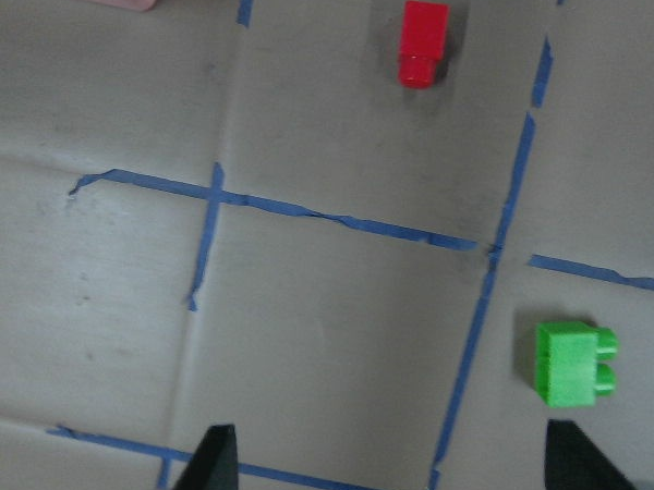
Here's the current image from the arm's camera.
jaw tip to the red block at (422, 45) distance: 295 mm
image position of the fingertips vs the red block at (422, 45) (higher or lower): lower
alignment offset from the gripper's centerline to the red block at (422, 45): 39 mm to the right and 183 mm up
